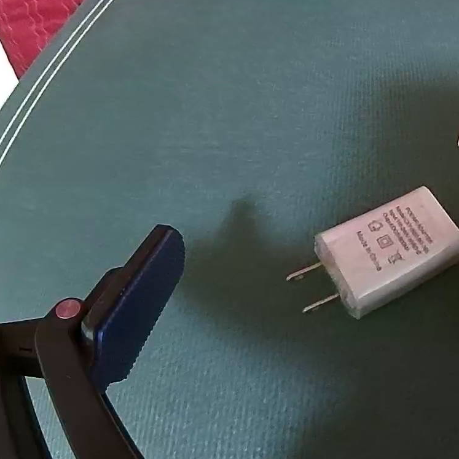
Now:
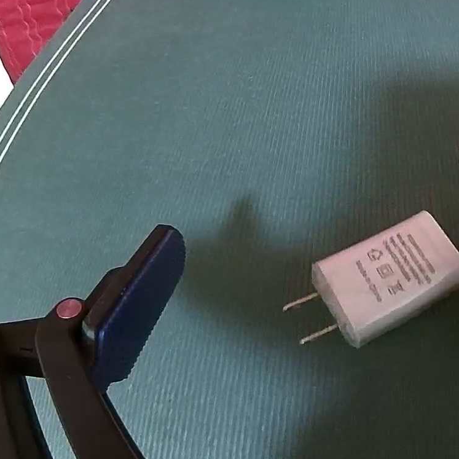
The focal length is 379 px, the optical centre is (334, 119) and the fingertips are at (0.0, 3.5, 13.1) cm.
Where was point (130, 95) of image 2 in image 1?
[137, 84]
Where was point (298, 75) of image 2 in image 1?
[303, 65]
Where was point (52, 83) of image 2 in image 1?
[59, 74]
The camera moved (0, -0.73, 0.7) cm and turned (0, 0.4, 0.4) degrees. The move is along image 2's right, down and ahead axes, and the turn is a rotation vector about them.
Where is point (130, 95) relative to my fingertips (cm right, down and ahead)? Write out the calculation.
Same point in image 1: (137, 84)
Lens distortion: too large to triangulate
Depth by eye ~ 20.7 cm
Right of the camera ~ -12.4 cm
Down from the camera ~ -1.5 cm
Offset = (right, down, depth) - fingertips = (-12.4, -1.5, 20.7) - (0.0, 3.5, 13.1) = (-12.4, -5.0, 7.6) cm
Would the fingertips close on that exact spot? no
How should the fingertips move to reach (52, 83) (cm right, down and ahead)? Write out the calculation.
Same point in image 1: (59, 74)
Lens distortion: too large to triangulate
Depth by eye ~ 22.6 cm
Right of the camera ~ -21.2 cm
Down from the camera ~ -2.7 cm
Offset = (right, down, depth) - fingertips = (-21.2, -2.7, 22.6) - (0.0, 3.5, 13.1) = (-21.2, -6.2, 9.5) cm
Would the fingertips close on that exact spot? no
